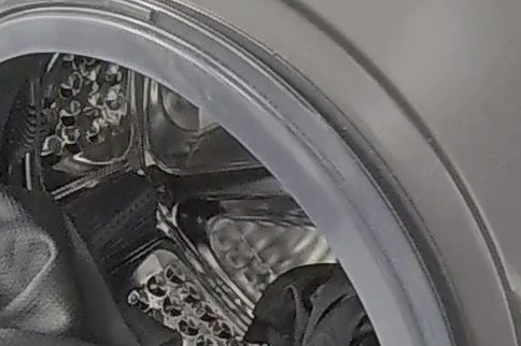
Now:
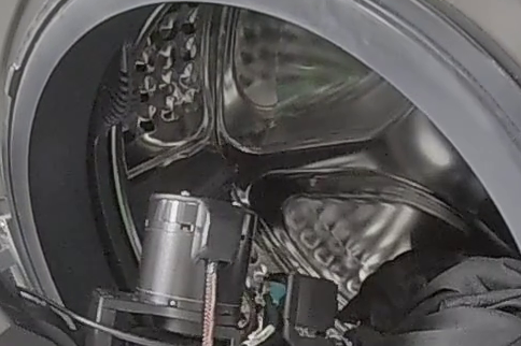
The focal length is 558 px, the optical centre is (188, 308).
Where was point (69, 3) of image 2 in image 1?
out of view
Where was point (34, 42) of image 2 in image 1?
out of view
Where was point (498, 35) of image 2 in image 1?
[328, 91]
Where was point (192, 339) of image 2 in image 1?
moved
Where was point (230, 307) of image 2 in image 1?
moved
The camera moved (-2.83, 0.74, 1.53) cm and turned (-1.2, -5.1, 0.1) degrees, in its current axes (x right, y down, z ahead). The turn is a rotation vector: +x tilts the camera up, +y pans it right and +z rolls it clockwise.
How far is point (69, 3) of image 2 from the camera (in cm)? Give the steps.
In image 1: out of view, so can't triangulate
Depth by eye ≈ 21.1 cm
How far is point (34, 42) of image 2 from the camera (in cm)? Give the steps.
In image 1: out of view, so can't triangulate
Depth by eye ≈ 23.7 cm
